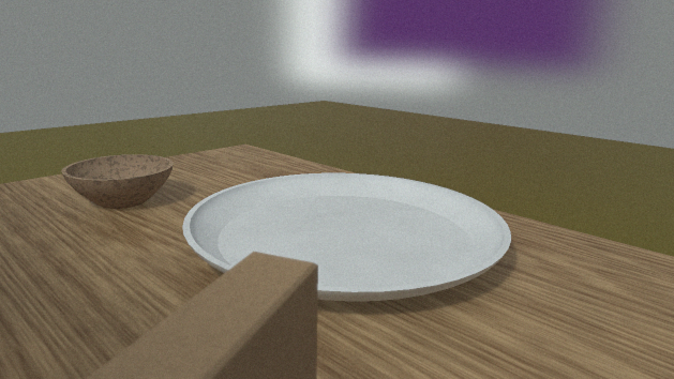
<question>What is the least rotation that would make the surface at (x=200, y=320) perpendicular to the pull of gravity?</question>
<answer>0 deg</answer>
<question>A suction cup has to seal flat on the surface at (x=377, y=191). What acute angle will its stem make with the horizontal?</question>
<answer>56 deg</answer>
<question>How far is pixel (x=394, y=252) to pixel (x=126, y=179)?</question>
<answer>24.2 cm</answer>
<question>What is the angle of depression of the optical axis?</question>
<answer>17 deg</answer>
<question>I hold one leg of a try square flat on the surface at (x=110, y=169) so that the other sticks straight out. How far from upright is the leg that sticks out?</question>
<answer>57 deg</answer>
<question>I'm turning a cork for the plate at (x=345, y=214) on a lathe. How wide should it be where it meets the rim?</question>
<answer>24.1 cm</answer>
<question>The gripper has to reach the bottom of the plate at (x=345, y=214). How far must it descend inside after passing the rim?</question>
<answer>1.7 cm</answer>
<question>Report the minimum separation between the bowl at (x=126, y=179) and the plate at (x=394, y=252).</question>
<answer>5.9 cm</answer>
